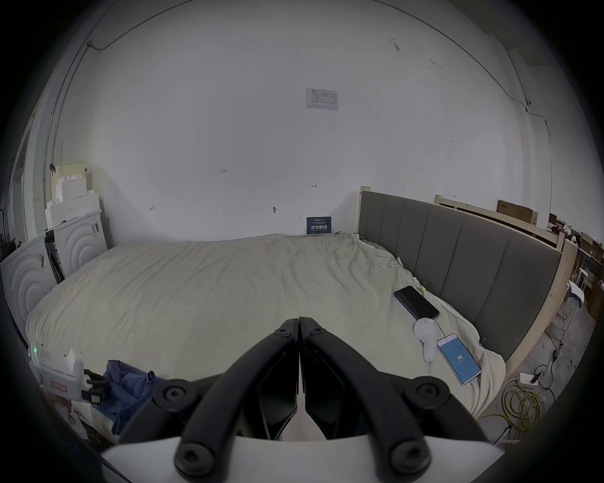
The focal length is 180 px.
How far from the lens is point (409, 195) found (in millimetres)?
1282

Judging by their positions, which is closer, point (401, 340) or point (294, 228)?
point (401, 340)

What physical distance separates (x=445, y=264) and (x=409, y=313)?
0.194 metres

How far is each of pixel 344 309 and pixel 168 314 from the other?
559mm

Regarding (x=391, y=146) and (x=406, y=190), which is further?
(x=406, y=190)

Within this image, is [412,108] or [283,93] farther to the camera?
[412,108]

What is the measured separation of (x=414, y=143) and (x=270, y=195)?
1240 mm

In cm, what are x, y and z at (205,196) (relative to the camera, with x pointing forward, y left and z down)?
(110.0, 67.1, -31.5)

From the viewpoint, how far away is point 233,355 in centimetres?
34.7

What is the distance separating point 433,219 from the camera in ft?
1.686

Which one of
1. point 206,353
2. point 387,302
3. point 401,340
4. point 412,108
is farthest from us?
point 412,108

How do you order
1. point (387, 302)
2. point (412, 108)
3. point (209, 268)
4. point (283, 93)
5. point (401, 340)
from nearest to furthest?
point (401, 340), point (387, 302), point (209, 268), point (283, 93), point (412, 108)

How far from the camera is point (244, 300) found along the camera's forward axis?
1.781 feet

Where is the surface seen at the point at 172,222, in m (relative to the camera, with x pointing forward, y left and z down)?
(1.115, 0.981, -0.150)

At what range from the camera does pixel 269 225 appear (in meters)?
1.229

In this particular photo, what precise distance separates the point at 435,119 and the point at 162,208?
2436mm

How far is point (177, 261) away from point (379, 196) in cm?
114.8

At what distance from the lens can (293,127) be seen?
40.64 inches

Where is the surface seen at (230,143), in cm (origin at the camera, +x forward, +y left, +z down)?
(101.1, 47.9, -65.5)

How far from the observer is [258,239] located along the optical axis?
1.134 m

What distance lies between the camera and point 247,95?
908 millimetres

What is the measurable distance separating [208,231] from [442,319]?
4.533ft

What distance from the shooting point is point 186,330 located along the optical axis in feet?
1.290
